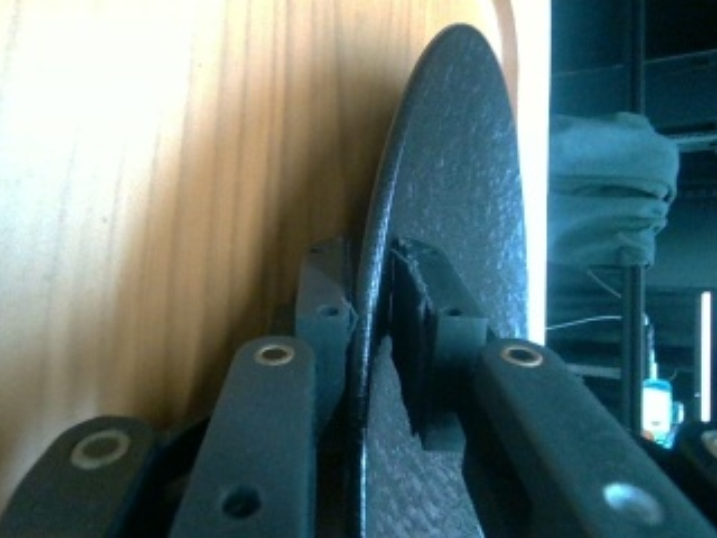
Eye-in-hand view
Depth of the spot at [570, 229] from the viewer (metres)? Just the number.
1.040
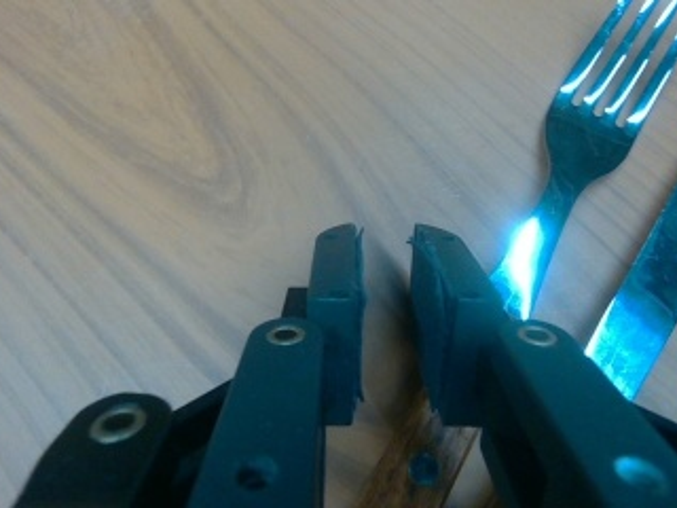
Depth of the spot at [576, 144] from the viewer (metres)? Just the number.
0.121
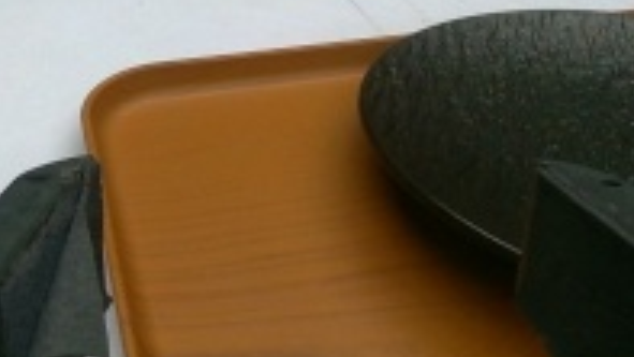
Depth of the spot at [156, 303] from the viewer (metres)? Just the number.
0.195
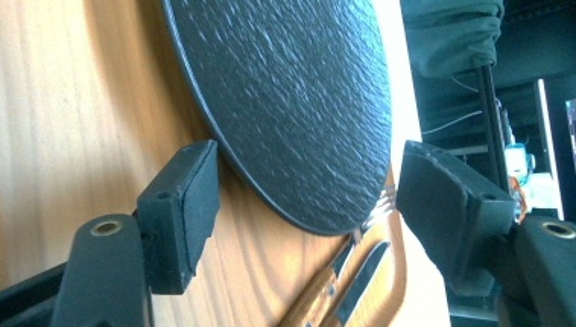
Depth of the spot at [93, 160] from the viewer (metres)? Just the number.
0.095
